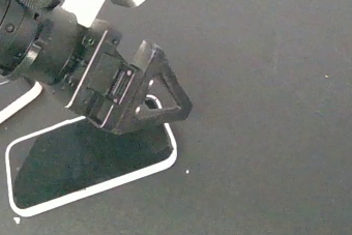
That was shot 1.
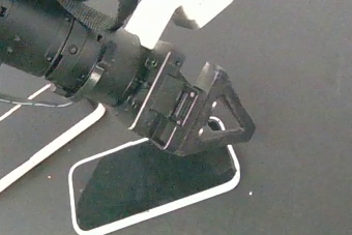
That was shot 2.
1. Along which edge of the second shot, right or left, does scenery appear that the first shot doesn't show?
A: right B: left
B
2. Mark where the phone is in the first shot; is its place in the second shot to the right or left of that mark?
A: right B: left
A
